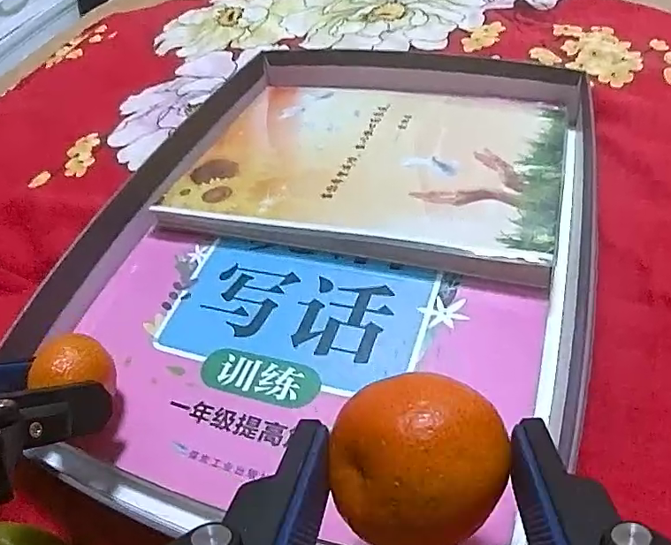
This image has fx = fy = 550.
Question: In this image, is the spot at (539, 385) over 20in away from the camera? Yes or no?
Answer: No

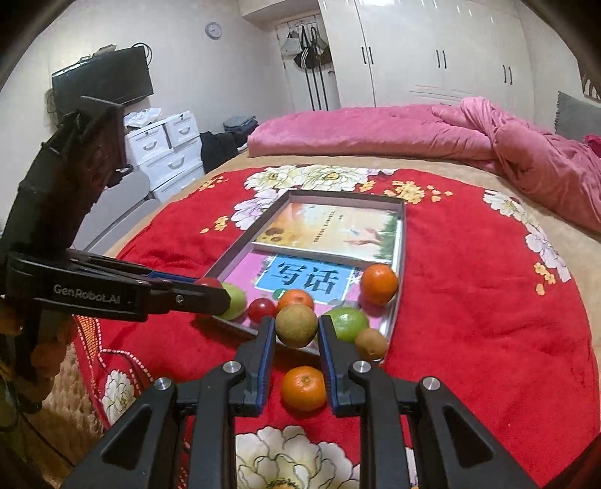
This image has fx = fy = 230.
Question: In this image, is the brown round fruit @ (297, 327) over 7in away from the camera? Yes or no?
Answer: No

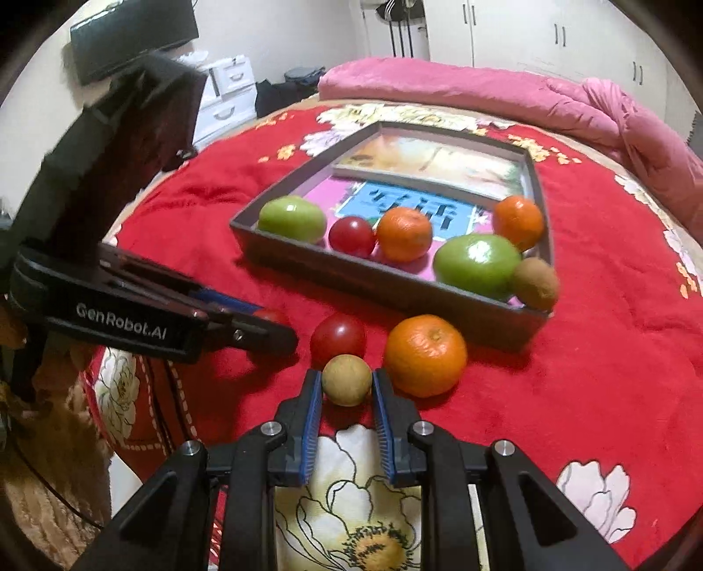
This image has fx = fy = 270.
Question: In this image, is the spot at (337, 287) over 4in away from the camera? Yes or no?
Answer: Yes

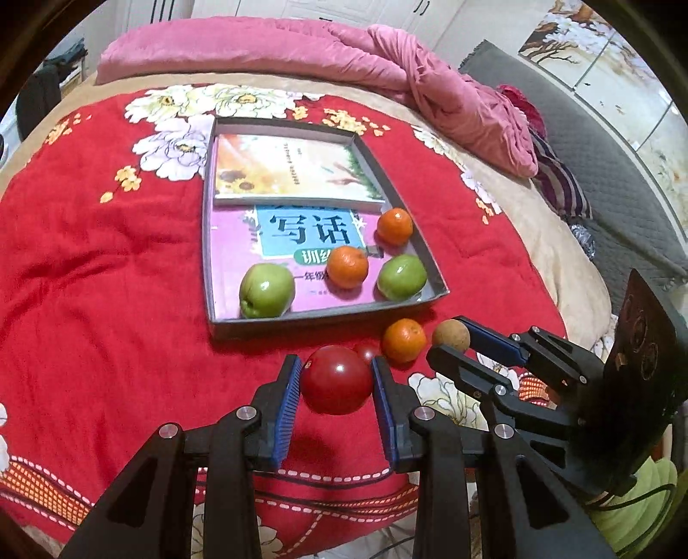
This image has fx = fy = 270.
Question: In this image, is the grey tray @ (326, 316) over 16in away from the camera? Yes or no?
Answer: No

